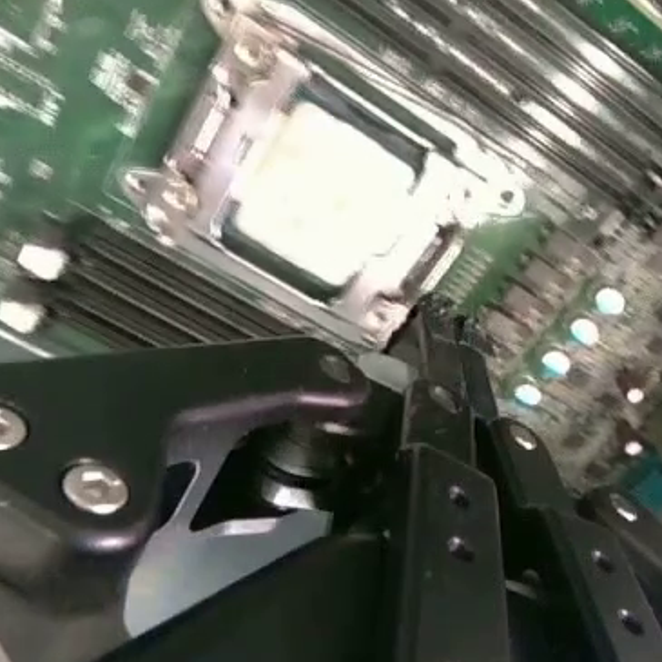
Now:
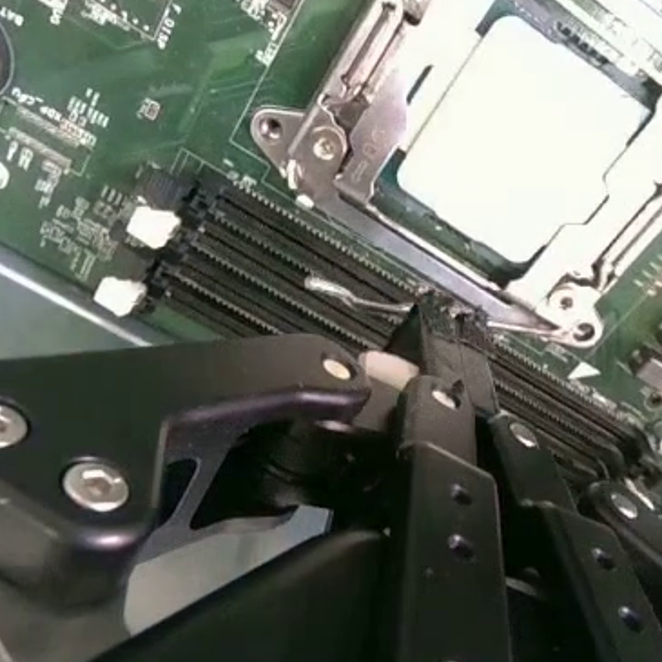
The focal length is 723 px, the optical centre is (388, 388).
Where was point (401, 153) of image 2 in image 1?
[237, 203]
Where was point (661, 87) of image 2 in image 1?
[428, 151]
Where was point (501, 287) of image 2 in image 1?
[327, 305]
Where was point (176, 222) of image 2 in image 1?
[64, 258]
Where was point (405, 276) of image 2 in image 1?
[253, 297]
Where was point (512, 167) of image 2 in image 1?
[322, 212]
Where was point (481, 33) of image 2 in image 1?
[287, 113]
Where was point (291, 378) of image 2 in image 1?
on the gripper
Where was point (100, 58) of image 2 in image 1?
out of view
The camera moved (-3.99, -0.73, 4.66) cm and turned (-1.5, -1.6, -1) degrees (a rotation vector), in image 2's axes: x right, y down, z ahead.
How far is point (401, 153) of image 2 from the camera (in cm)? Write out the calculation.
Same point in image 1: (237, 203)
Lens distortion: small
With the camera's turn undone = (237, 203) rotated by (1.5, 1.6, 1) degrees = (260, 181)
Disparity in x = 260 - 401 = -141 px
Pixels from centre = 260 - 388 = -128 px
Depth = (focal length × move right - pixels from centre × move ahead) / disparity = (723 × (-3.99) - (-128) × 4.66) / (-141) = (-2884.77 - (-596.48)) / (-141) = -2288.29 / (-141) = 16.2 cm
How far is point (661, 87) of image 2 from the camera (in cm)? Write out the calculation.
Same point in image 1: (428, 151)
Lens distortion: small
With the camera's turn undone = (428, 151) rotated by (1.5, 1.6, 1) degrees = (453, 130)
Disparity in x = 453 - 661 = -208 px
Pixels from centre = 453 - 388 = 65 px
Depth = (focal length × move right - pixels from centre × move ahead) / disparity = (723 × (-3.99) - 65 × 4.66) / (-208) = (-2884.77 - 302.9) / (-208) = -3187.67 / (-208) = 15.3 cm
